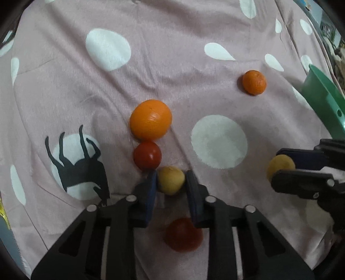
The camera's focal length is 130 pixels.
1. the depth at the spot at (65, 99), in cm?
10.3 centimeters
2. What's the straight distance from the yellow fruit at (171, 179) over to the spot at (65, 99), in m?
0.138 meters
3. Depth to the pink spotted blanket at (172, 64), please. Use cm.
15.6 centimeters
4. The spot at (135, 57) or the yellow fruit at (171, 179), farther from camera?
the spot at (135, 57)
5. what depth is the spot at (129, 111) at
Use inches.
5.8 inches
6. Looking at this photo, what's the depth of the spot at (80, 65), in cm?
10.8 centimeters
